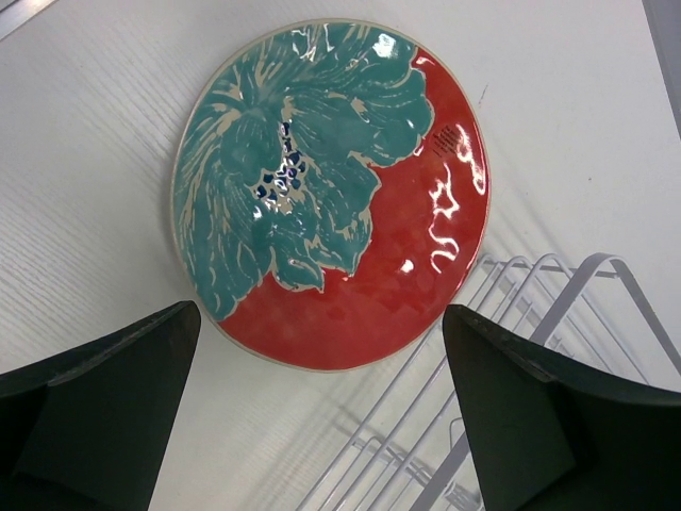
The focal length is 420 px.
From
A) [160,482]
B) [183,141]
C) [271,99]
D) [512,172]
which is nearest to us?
[183,141]

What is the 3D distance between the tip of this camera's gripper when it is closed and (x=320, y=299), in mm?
125

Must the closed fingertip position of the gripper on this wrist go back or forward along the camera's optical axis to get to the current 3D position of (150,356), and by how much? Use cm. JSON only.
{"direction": "back", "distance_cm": 3.8}

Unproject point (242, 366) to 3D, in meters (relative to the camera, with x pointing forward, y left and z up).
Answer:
(0.272, 0.061, -0.068)

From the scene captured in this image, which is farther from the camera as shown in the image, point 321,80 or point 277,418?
point 277,418

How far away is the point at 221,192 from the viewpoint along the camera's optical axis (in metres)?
0.233

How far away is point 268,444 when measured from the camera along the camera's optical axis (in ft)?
0.957

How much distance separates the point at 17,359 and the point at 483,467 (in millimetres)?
235

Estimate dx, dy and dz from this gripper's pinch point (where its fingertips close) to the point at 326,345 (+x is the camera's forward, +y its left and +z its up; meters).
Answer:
(0.124, 0.001, -0.038)

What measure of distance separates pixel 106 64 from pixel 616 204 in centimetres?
43.3

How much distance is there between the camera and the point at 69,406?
7.8 centimetres

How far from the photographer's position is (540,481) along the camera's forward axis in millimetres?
80

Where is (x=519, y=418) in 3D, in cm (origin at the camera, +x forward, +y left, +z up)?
(8.9, -3.9, -3.4)

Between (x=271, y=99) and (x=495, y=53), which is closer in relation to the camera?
(x=271, y=99)

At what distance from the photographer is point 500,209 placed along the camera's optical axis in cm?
33.7

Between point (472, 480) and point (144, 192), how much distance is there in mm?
376

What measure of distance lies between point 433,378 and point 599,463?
0.808ft

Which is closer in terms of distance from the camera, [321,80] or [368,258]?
[321,80]

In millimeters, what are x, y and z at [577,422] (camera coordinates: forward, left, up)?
(68, -40, -26)

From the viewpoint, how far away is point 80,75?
0.675 ft

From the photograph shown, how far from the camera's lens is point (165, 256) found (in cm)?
23.9

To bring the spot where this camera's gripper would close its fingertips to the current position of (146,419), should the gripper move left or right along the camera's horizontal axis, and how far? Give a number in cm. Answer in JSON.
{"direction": "left", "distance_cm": 4.5}

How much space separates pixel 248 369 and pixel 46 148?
0.555 ft

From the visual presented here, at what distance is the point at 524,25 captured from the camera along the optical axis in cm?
31.0

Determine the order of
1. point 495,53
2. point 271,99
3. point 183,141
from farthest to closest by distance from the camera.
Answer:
point 495,53 → point 271,99 → point 183,141

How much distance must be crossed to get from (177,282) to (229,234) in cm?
4.2

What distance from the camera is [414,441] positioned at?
0.352 meters
